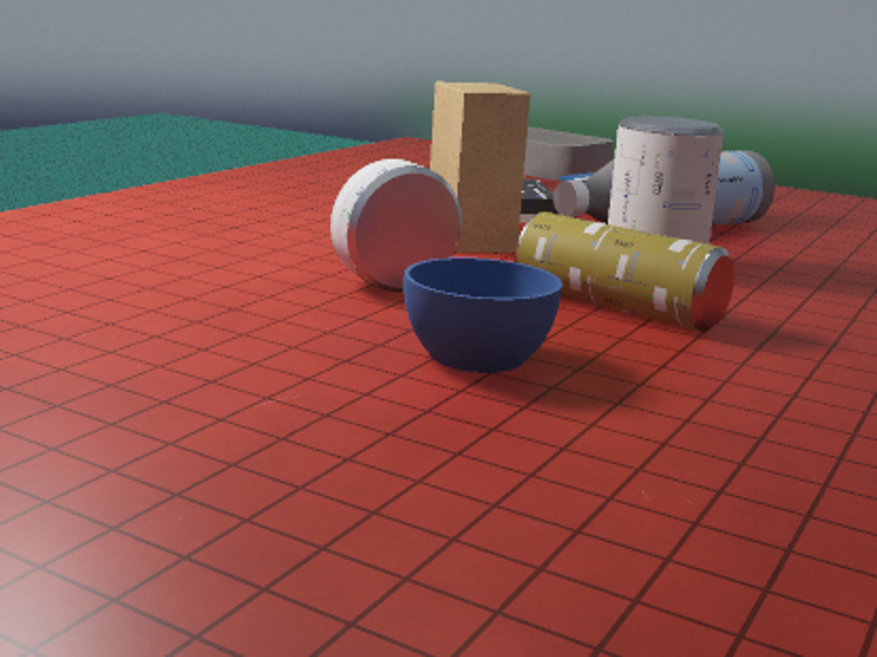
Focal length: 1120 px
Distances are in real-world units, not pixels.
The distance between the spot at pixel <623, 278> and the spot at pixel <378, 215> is 16 cm.
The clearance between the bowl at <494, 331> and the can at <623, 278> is 8 cm.
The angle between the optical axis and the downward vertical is 72°.
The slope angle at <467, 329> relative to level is 77°.
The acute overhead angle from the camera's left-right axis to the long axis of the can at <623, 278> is 37°.
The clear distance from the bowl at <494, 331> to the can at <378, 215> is 8 cm.
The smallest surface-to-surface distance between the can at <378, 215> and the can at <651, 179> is 14 cm.
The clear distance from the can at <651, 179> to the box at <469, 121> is 7 cm.
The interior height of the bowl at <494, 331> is 4 cm.
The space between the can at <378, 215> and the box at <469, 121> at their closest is 7 cm.
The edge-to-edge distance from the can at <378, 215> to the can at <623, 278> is 4 cm.
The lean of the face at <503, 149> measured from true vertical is 0°.
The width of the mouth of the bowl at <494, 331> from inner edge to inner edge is 8 cm.
